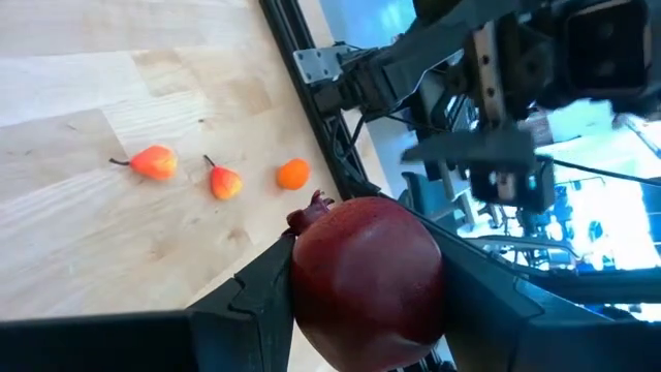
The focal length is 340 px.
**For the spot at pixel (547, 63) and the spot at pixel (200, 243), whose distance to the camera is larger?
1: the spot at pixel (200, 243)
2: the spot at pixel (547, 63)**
1

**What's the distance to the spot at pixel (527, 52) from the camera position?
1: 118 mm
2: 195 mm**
2

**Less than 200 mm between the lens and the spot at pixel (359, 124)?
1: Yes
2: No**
2

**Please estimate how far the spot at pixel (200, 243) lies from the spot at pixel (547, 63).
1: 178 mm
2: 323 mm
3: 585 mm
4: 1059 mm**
2

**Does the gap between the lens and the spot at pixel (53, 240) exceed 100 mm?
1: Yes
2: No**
1

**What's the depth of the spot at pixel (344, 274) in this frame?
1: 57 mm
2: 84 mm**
2

